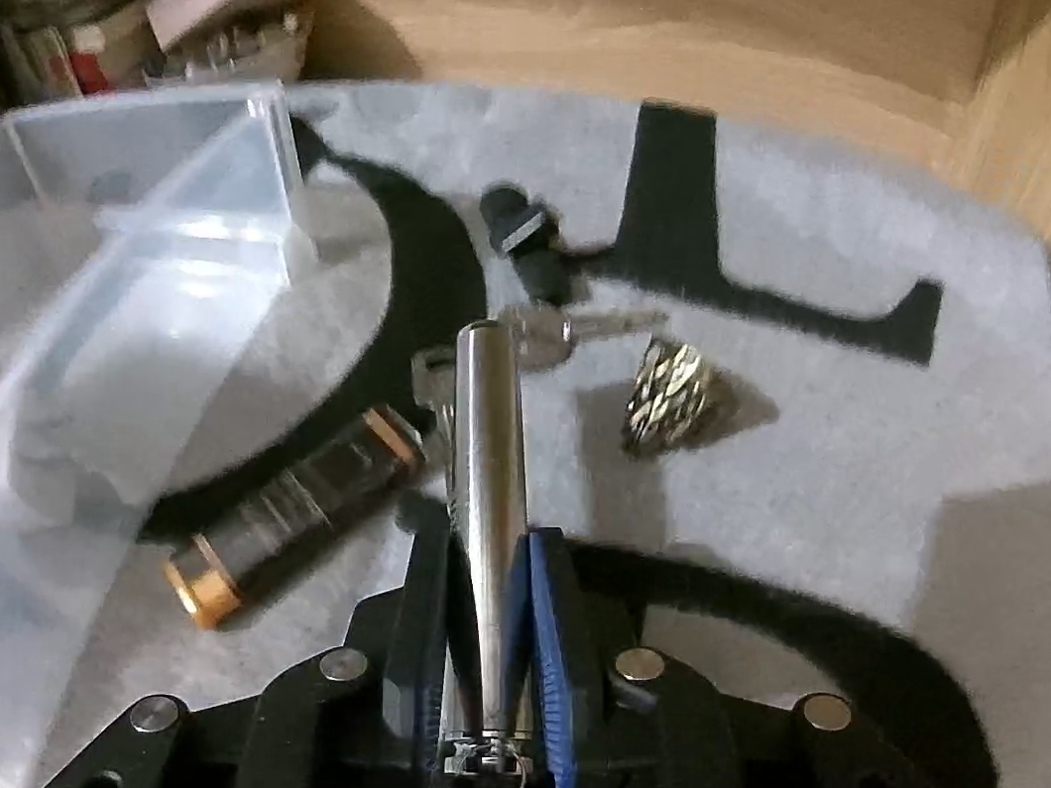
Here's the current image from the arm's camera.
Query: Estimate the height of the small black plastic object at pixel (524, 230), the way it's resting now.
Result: 2.2 cm.
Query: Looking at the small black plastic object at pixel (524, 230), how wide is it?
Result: 2.2 cm.
